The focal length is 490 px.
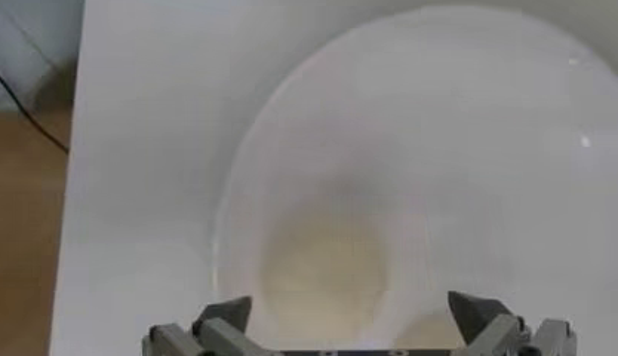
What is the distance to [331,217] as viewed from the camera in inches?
12.27

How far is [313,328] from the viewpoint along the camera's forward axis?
31.2 centimetres

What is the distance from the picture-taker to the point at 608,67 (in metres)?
0.333

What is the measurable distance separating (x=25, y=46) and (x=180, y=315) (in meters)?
0.649

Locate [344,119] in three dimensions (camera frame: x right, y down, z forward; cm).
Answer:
(2.3, -3.6, 30.6)

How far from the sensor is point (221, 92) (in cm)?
30.7

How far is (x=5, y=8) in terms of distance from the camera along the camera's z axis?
2.493 feet

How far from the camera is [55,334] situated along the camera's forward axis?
0.302 metres

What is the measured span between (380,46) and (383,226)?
4.44 inches

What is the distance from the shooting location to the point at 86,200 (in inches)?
11.85

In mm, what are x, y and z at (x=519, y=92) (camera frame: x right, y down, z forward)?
(138, -56, 316)

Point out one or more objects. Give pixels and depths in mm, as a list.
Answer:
- baozi (323, 269): 312 mm

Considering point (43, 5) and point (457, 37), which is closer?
point (457, 37)

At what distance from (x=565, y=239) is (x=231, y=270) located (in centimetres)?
22.5

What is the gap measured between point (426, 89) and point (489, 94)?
0.044 m

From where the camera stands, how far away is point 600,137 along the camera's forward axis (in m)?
0.318

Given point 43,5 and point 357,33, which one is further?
point 43,5

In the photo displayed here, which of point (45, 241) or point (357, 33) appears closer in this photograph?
point (357, 33)
